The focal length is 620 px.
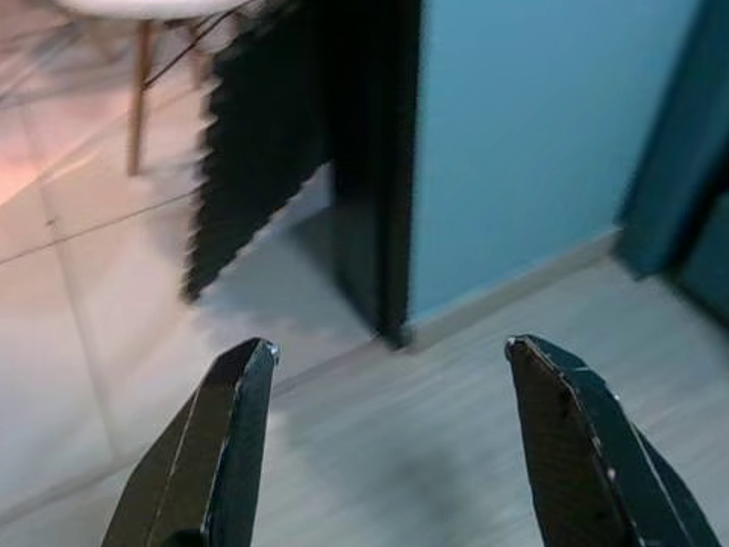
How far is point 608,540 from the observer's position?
7.3 centimetres

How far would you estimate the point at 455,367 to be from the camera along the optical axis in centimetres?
97.7

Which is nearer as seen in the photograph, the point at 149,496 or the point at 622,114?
the point at 149,496

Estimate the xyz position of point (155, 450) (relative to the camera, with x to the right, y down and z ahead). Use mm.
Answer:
(-28, 23, 81)

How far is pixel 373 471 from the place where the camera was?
0.877 m

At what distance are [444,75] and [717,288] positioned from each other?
0.590 meters

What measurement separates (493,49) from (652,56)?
0.286 meters

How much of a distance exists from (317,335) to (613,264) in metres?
0.537

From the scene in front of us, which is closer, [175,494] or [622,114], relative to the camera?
[175,494]

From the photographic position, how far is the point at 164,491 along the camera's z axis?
0.240ft

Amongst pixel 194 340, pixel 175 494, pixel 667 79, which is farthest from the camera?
pixel 194 340

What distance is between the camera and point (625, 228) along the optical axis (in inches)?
40.86

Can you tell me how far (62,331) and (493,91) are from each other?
0.798m

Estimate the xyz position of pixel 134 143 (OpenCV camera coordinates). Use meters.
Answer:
(-0.474, -0.268, 1.250)

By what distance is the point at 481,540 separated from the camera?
82.3 cm

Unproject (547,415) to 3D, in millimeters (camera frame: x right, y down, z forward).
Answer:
(27, 21, 93)

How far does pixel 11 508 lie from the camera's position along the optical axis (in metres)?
0.853

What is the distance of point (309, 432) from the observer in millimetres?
914

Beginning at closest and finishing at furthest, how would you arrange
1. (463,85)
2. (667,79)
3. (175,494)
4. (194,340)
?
1. (175,494)
2. (463,85)
3. (667,79)
4. (194,340)

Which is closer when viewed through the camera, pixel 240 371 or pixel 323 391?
pixel 240 371

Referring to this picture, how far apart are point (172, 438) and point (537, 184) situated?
2.738 ft

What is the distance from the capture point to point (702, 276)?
96.3 cm

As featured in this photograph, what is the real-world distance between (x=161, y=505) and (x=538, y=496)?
2.24 inches
